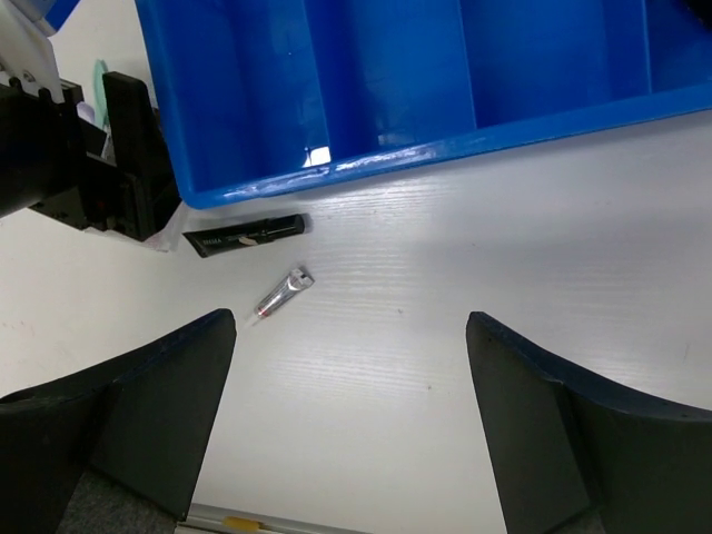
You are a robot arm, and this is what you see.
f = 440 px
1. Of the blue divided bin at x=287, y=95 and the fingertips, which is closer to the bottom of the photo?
the fingertips
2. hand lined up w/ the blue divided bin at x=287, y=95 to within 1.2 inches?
no
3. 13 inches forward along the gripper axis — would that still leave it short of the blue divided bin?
no
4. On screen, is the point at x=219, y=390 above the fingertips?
no
